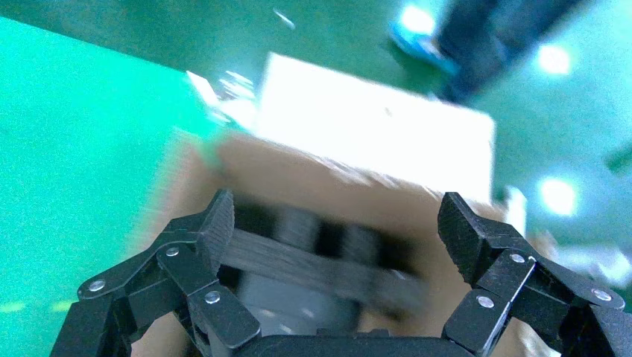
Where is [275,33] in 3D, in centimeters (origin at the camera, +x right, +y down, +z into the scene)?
(-17.8, -61.8, 134.8)

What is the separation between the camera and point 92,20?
1.24 meters

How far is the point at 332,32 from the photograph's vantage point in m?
1.38

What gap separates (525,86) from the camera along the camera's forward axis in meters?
1.44

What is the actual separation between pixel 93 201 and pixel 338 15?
4.229 feet

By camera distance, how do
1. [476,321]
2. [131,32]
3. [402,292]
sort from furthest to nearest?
1. [131,32]
2. [402,292]
3. [476,321]

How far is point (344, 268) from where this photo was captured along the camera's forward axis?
1.193ft

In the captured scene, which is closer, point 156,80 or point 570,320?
point 570,320

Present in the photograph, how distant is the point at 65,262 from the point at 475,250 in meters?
0.47

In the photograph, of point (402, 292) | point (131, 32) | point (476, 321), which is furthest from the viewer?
point (131, 32)

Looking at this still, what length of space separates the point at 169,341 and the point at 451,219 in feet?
0.88

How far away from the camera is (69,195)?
1.348 feet

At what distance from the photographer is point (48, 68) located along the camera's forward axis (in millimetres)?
436

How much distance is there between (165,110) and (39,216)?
202 mm

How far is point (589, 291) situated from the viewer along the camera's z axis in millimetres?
88

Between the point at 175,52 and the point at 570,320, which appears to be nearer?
the point at 570,320

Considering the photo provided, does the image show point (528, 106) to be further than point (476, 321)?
Yes

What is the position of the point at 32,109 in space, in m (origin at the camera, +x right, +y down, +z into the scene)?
(-0.376, -0.095, 0.424)

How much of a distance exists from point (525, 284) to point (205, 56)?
55.32 inches

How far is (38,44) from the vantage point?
0.44 m

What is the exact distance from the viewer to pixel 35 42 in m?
0.44

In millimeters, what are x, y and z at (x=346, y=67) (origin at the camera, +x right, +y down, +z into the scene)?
(122, -486, 1372)

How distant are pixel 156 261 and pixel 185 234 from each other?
0.043ft
